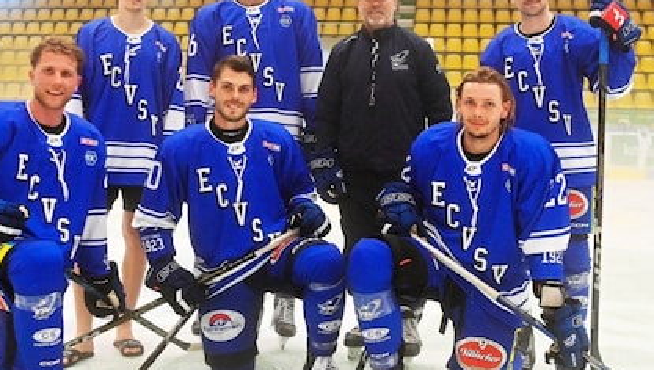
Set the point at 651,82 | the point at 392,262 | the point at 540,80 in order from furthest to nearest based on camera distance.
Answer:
the point at 651,82, the point at 540,80, the point at 392,262

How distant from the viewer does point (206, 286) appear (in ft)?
7.75

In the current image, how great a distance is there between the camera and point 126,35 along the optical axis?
282 centimetres

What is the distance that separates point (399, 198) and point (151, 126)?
0.99 metres

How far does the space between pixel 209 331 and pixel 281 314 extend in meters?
0.58

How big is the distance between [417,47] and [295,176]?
24.2 inches

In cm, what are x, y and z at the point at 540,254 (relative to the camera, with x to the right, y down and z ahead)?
(54, 18, 220)

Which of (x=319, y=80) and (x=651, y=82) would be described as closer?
(x=319, y=80)

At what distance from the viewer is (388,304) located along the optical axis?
2.20 meters

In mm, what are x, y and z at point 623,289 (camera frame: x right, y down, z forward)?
(1318, 464, 3892)

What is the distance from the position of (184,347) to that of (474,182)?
112cm

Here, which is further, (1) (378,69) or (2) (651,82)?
(2) (651,82)

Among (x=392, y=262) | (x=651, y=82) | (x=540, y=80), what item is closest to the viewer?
(x=392, y=262)

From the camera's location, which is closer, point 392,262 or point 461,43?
point 392,262

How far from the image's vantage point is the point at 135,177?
9.26 ft

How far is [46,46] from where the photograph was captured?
2.24m

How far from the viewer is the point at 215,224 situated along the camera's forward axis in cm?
246

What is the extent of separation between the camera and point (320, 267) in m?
2.34

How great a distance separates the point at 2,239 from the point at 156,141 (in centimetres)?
88

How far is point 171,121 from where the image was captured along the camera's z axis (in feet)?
9.53

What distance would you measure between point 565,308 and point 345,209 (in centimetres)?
95

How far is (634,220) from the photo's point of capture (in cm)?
596

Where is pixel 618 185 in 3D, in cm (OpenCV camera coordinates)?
(267, 1, 803)
